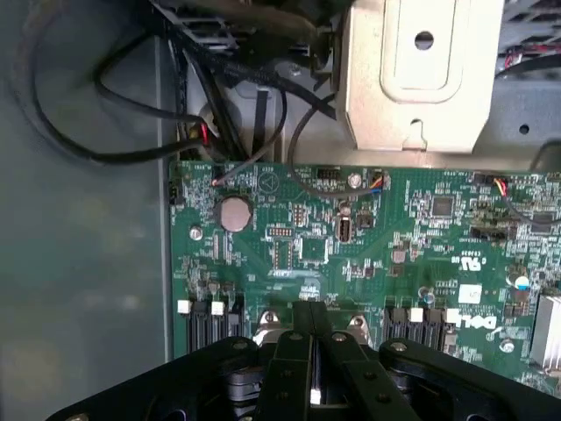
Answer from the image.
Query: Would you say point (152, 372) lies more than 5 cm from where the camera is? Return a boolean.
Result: True
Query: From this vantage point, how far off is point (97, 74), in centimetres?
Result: Point (97, 74) sits about 13.4 cm away.
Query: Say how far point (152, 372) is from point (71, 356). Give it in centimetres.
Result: My estimate is 5.8 cm.
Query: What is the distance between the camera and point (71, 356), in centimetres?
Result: 12.6 cm, roughly.
